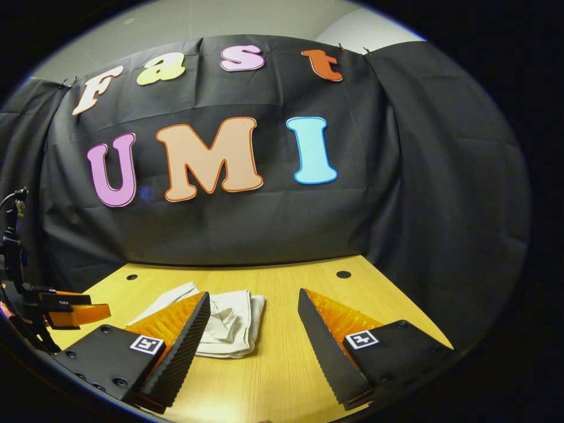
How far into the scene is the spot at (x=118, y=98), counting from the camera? 447 millimeters
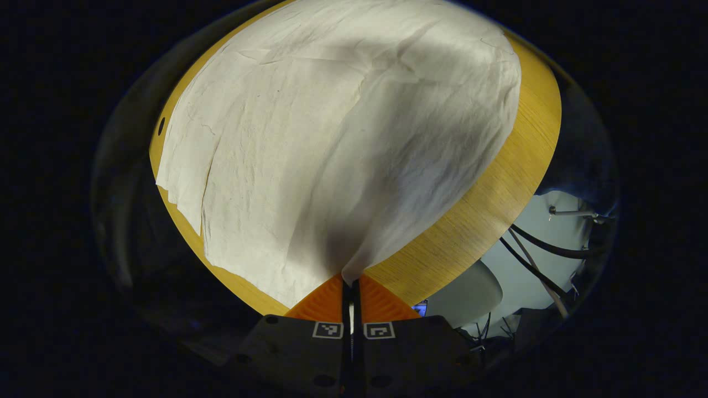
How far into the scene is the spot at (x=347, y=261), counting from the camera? 126 millimeters
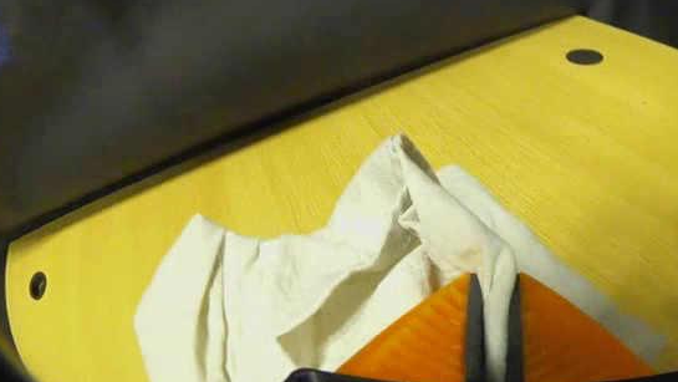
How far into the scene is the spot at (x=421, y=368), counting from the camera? 91 millimeters
